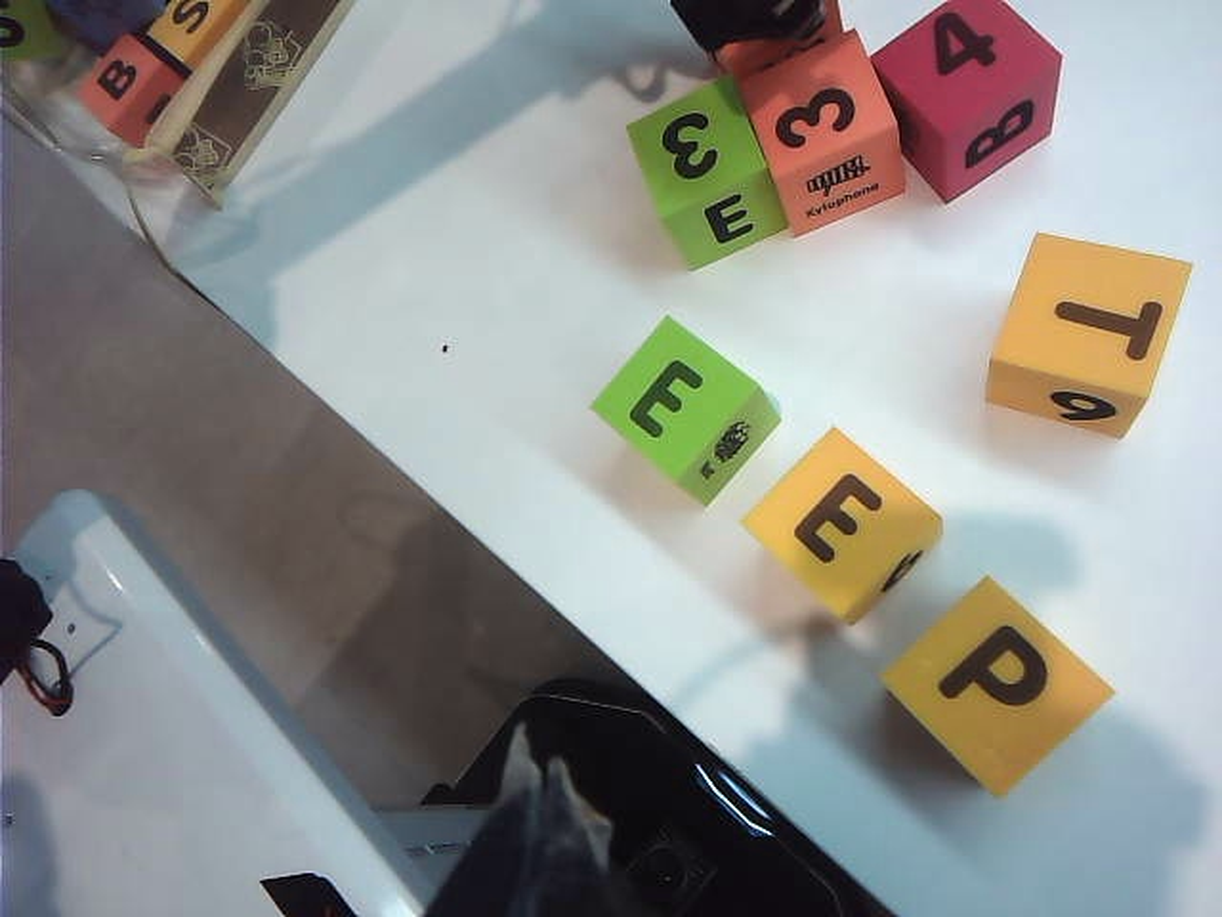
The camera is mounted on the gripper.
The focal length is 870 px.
In a pixel editor, which arrow, left or right, would you hold to drag a marker placed on the green D-and-E cube at (680,402) over to the red block at (969,77)?
right
From which side of the photo should a sideways-moving cover start so that the green D-and-E cube at (680,402) stays visible longer than the red block at (969,77), right or left?
right
